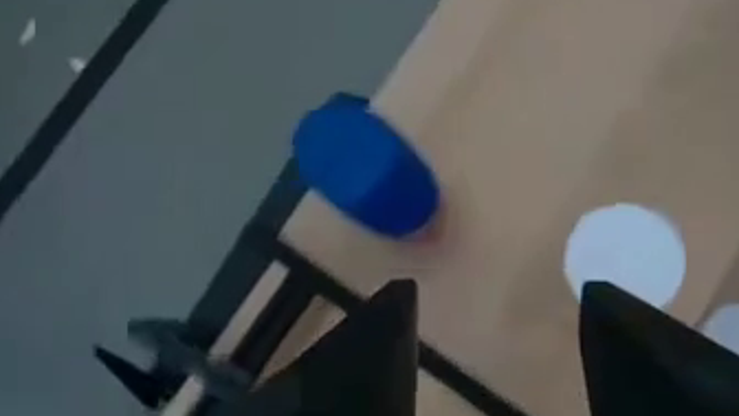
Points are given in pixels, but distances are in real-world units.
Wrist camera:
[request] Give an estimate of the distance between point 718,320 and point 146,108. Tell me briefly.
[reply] Roughly 145.2 centimeters.
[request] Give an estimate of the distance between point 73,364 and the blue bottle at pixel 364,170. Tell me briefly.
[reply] Roughly 143.6 centimeters.
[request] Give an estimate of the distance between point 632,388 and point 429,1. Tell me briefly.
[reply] Roughly 148.6 centimeters.
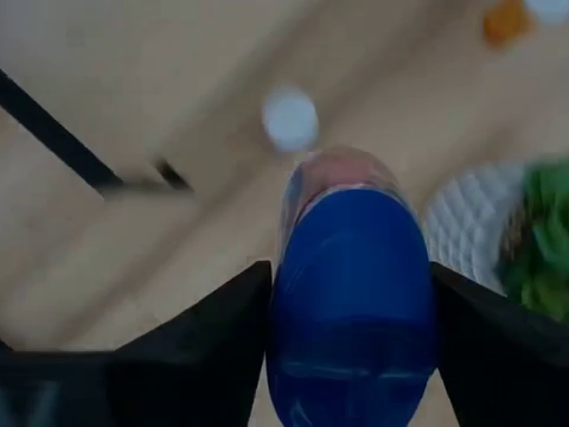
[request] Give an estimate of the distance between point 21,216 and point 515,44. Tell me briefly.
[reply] Roughly 48.2 centimeters.
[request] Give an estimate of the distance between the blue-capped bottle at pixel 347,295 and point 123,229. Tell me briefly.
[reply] Roughly 30.9 centimeters.
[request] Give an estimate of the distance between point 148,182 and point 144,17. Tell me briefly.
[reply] Roughly 14.1 centimeters.
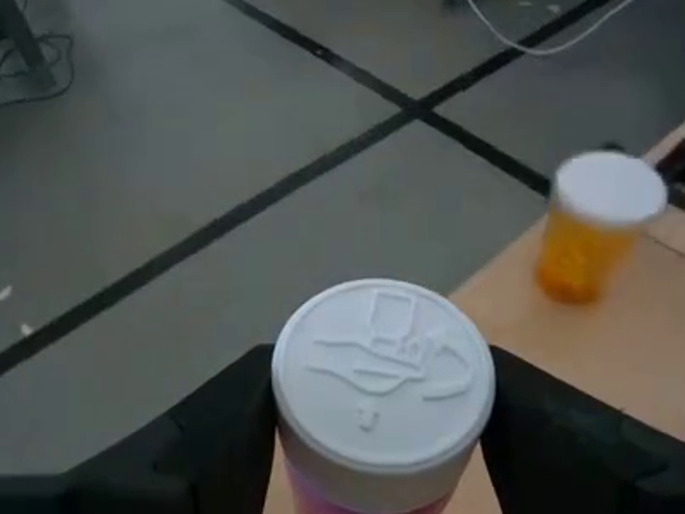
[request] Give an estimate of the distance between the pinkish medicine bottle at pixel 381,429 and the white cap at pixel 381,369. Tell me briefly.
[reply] Roughly 1.0 centimeters.
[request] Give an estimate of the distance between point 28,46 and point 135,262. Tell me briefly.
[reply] Roughly 119.7 centimeters.
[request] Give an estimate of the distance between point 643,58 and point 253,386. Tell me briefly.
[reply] Roughly 245.8 centimeters.
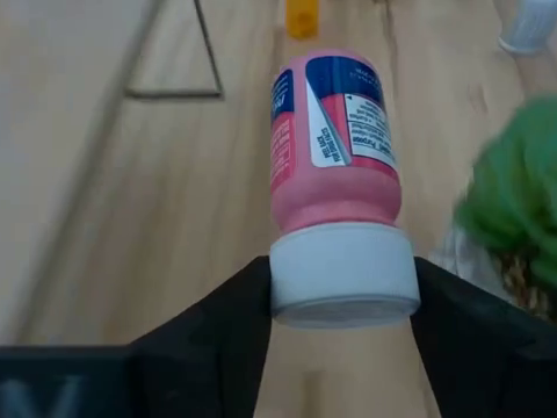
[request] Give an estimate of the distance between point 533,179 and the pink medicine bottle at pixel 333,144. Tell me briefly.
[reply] Roughly 10.5 centimeters.
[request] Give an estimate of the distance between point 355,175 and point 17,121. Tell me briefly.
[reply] Roughly 18.5 centimeters.
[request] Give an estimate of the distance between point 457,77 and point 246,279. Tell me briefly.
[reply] Roughly 40.3 centimeters.
